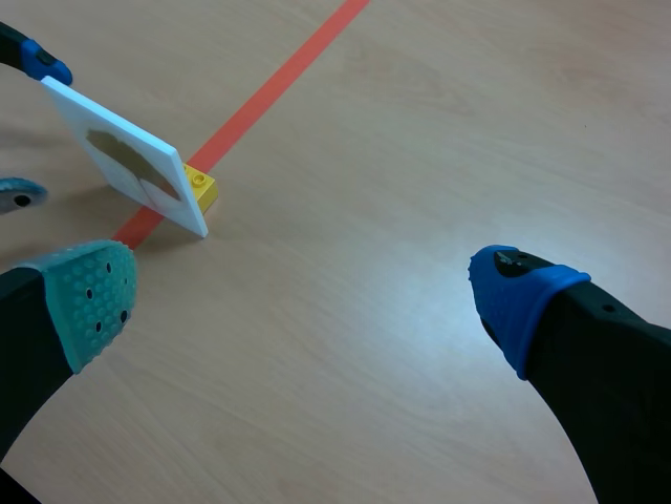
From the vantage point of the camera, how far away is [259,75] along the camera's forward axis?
0.377 m

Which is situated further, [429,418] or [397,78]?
[397,78]

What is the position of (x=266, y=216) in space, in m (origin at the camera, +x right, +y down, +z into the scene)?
(-0.058, -0.026, 0.319)

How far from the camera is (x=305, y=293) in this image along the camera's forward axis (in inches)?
11.66

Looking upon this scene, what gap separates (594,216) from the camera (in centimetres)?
34.0

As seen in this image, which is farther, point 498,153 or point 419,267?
point 498,153

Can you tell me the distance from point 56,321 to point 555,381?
10.3 centimetres

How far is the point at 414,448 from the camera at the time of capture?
0.259 meters

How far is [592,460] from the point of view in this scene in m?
0.075

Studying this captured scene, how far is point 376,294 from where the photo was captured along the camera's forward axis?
0.983 feet

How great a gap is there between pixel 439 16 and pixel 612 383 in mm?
452

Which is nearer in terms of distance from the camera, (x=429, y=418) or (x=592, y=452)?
(x=592, y=452)

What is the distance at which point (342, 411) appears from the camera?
26.6 cm

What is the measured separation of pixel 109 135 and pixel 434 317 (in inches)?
9.46

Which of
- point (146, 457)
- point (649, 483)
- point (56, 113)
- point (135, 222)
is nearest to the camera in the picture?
point (649, 483)

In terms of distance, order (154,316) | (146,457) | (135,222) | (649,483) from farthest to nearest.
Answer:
(135,222) > (154,316) > (146,457) > (649,483)

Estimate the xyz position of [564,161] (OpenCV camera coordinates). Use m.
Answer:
(0.198, -0.079, 0.361)

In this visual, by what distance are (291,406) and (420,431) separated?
0.085 m

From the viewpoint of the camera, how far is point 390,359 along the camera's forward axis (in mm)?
281

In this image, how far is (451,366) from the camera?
282 mm

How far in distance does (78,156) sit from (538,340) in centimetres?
36.4

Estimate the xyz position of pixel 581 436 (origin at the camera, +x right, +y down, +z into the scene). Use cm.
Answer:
(4.6, 3.6, 7.8)

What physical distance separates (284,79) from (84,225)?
0.211 metres
